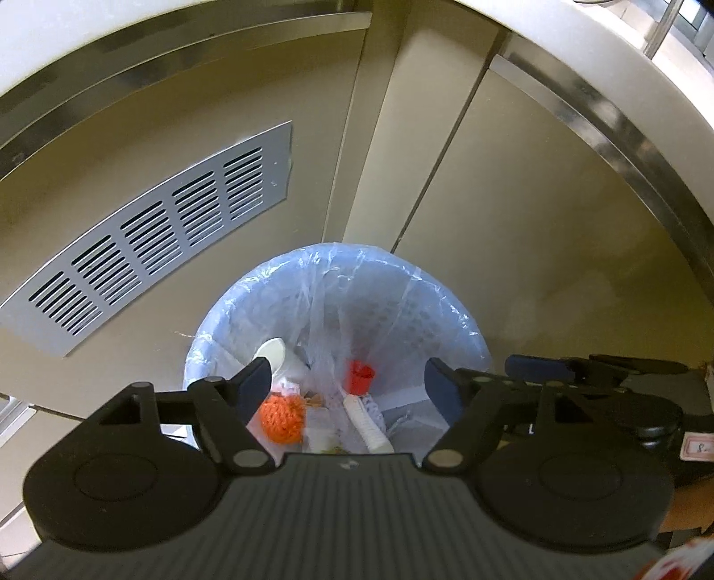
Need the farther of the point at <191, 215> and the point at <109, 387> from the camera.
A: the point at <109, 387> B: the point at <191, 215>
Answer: A
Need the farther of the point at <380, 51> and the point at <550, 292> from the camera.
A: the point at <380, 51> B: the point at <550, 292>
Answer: B
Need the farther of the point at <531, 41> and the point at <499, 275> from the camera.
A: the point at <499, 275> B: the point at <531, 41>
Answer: A
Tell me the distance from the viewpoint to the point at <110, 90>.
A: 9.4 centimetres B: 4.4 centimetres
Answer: A
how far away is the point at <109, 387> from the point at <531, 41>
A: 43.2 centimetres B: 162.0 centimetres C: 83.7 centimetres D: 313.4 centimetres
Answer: A
